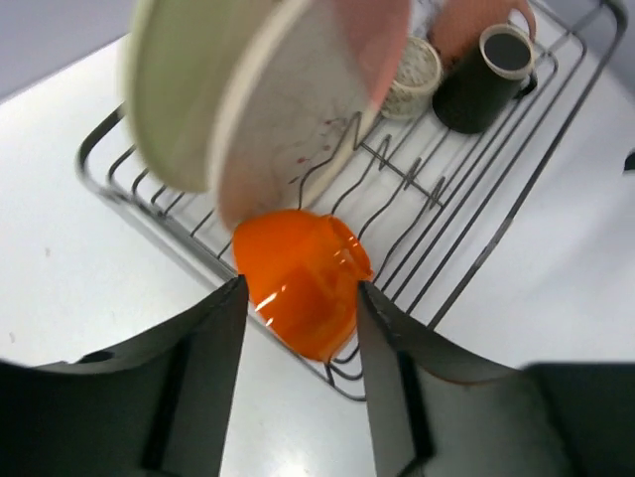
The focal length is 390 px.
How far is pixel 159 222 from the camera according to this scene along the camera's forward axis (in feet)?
1.161

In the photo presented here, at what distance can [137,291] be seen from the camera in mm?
339

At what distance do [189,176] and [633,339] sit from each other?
0.453 metres

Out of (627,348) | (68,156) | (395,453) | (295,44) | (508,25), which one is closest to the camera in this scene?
(395,453)

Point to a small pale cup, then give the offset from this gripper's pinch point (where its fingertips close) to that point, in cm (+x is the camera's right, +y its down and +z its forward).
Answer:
[412, 79], offset (9.3, -16.3, 20.1)

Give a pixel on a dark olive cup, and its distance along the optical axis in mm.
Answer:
[486, 66], 316 mm

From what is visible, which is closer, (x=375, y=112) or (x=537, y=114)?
(x=375, y=112)

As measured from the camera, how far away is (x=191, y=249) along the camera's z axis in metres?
0.353

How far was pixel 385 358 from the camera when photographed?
0.296 ft

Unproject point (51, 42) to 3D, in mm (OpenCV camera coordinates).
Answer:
(-238, -178, 345)

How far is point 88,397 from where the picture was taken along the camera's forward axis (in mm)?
49

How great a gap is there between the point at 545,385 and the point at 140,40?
0.219 m

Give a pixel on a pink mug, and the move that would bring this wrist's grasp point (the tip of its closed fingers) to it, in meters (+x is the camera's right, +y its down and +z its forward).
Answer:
(466, 24), offset (0.142, -0.213, 0.198)

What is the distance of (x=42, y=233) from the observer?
0.338 meters

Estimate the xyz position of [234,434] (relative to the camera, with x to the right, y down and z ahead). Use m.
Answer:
(-0.069, 0.163, 0.326)

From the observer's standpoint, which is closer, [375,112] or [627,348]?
[375,112]

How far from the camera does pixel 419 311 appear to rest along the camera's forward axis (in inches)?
14.54

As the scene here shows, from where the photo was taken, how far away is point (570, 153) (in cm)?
43.0

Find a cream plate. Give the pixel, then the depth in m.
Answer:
[180,89], 0.234 m

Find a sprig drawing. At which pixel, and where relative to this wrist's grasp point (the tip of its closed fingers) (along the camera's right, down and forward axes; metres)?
(326, 122), offset (0.014, -0.108, 0.147)

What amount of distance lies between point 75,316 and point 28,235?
8.4cm

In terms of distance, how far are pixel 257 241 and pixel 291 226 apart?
0.023m

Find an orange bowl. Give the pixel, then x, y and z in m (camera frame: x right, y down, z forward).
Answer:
(298, 284), at (-0.011, 0.026, 0.228)
